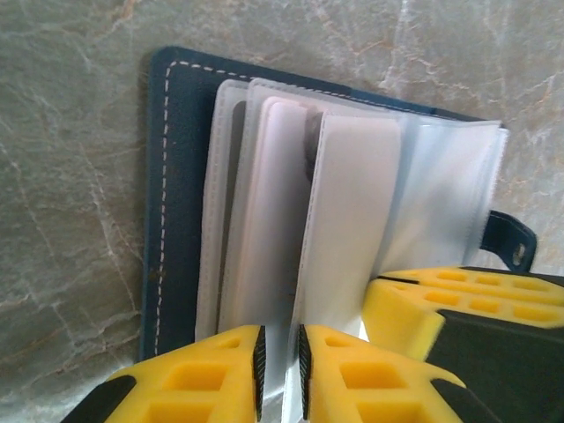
Question: Which is closer to the camera if you compare the spot at pixel <354, 153> and the spot at pixel <145, 170>?
Answer: the spot at pixel <145, 170>

Question: Measure how far the spot at pixel <122, 347> and the spot at pixel <354, 153> are from each other. I need it in centimeters.
Answer: Somewhere around 8.5 centimetres.

Question: what's the real distance the spot at pixel <420, 357> to the spot at pixel <369, 204>
I need it in centimeters.
Answer: That's roughly 5.0 centimetres.

